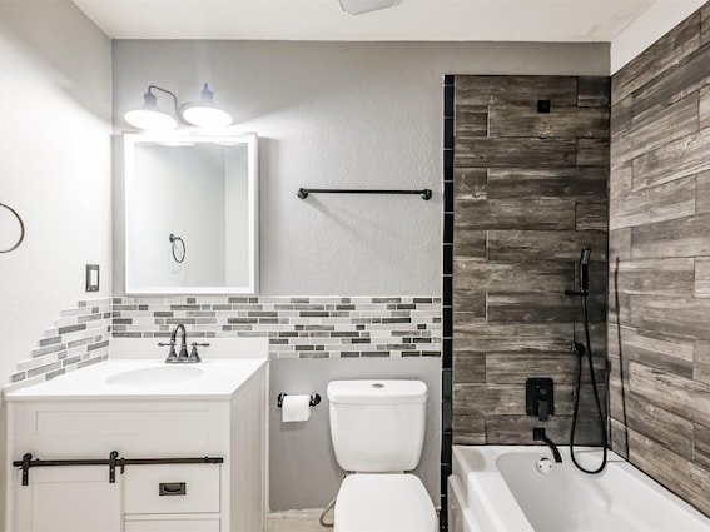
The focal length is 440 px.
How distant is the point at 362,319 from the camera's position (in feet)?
7.05

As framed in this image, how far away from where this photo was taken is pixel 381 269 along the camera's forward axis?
7.04 ft

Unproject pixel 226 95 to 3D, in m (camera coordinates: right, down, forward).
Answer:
(-0.62, -0.82, 2.14)

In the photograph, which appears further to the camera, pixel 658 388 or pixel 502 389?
pixel 502 389

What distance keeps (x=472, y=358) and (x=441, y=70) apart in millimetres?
1397

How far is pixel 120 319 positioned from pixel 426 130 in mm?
1727

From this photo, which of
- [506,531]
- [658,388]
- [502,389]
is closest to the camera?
[506,531]

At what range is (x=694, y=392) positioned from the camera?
1.55 m

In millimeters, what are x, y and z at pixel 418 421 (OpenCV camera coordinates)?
(285, 691, 1963)

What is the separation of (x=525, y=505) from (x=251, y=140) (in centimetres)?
209

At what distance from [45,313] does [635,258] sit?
7.89 feet

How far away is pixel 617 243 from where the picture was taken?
79.4 inches

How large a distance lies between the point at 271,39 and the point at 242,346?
4.85ft

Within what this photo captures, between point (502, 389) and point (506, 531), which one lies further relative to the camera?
point (502, 389)

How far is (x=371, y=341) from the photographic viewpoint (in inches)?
84.6

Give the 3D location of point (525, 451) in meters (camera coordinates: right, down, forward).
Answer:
(0.79, 0.86, 2.05)

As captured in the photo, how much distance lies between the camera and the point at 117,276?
84.1 inches

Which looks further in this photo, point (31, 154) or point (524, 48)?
point (524, 48)

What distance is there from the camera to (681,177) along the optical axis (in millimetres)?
1620

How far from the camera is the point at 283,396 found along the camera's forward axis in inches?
82.3

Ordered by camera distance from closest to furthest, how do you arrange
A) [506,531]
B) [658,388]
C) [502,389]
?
[506,531]
[658,388]
[502,389]

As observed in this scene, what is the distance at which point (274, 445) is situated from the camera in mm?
2143

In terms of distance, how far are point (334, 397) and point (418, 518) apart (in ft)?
1.92
